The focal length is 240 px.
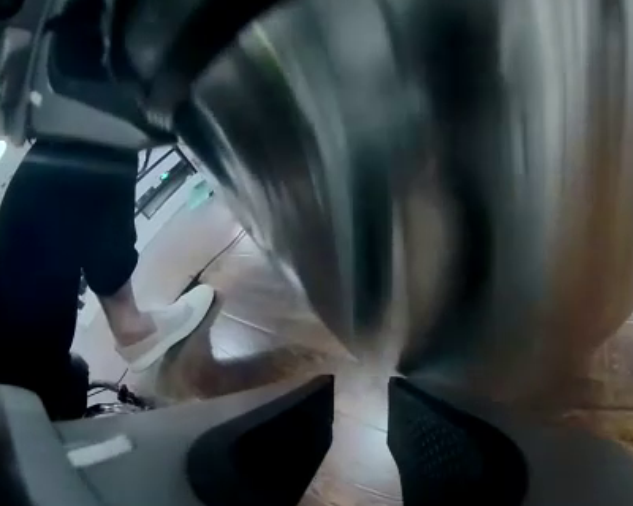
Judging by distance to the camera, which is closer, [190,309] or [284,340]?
[284,340]

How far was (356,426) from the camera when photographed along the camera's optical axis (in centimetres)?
20.5

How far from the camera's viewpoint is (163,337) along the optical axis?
421 mm

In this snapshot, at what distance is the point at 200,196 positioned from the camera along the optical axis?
134.9 centimetres

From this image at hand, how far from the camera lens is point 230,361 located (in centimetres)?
35.5

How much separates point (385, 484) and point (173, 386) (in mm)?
401

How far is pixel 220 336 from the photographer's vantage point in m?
0.411

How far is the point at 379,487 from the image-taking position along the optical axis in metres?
0.153

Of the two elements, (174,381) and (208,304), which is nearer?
(174,381)

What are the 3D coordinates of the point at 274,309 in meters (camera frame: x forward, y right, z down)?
(0.382, -0.069, 0.089)

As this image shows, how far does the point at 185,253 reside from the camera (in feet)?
2.708

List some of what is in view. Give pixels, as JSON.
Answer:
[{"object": "blurred steel wall", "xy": [492, 139]}]

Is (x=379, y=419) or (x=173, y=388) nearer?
(x=379, y=419)

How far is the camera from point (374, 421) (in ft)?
0.652

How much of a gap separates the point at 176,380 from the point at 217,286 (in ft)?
0.699

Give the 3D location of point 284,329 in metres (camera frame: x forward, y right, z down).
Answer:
(0.343, -0.050, 0.111)

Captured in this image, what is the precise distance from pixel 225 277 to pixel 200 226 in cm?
51.3

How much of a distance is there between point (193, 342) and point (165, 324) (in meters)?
0.064
